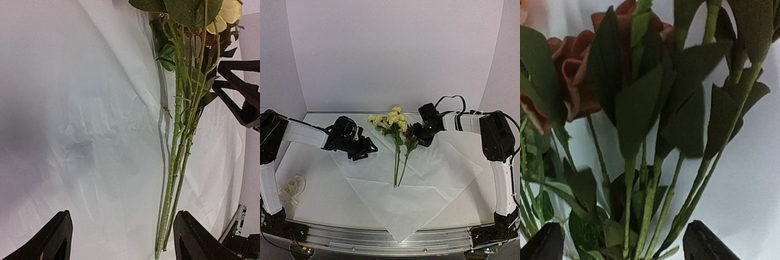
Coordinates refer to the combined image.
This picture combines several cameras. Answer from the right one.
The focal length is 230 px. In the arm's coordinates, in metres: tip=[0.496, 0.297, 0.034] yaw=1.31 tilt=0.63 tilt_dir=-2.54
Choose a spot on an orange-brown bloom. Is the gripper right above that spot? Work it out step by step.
Orange-brown bloom: pixel (574, 69)
Going straight down, the gripper lands at: (641, 219)
Offset right in the image ≈ -0.023 m
Offset up in the image ≈ 0.071 m
Image right, in the arm's axes = (cos(yaw), sin(yaw)) = (cos(1.31), sin(1.31)) = (0.258, 0.966)
Image up, in the arm's axes = (-sin(yaw), cos(yaw)) = (-0.966, 0.258)
Move = offset right × image right + offset up × image up = -0.023 × (0.258, 0.966) + 0.071 × (-0.966, 0.258) = (-0.075, -0.004) m
Goal = tip + move = (0.496, 0.297) + (-0.075, -0.004) = (0.421, 0.293) m
Length of the move = √((-0.075)² + (-0.004)²) = 0.075 m
Lined up (within 0.02 m)? 0.075 ≥ 0.02, so no
